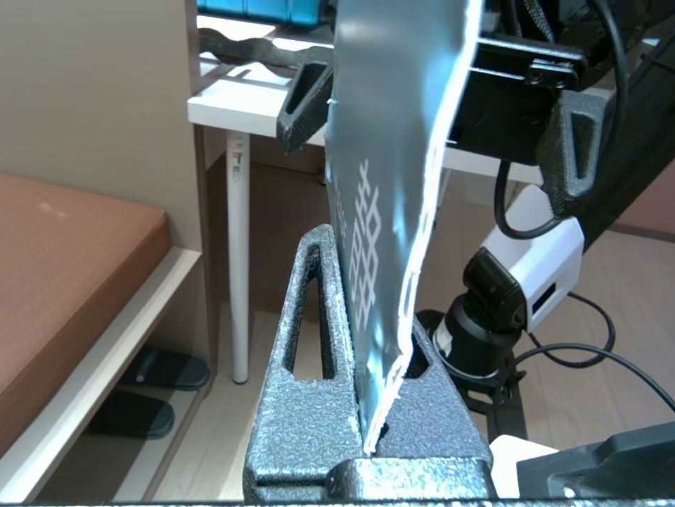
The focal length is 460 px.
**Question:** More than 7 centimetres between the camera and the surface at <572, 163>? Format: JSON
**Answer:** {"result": true}

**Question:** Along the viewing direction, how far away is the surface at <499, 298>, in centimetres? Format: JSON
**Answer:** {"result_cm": 50.9}

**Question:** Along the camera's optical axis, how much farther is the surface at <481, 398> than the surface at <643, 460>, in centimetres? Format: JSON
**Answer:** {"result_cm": 37.4}

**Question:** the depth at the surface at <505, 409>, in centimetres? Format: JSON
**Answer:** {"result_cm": 54.8}

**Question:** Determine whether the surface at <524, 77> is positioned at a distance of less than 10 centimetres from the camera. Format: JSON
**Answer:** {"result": false}

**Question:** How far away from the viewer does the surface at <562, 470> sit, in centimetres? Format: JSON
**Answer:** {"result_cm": 22.9}

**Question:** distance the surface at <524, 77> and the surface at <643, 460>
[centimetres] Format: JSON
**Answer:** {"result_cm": 17.8}

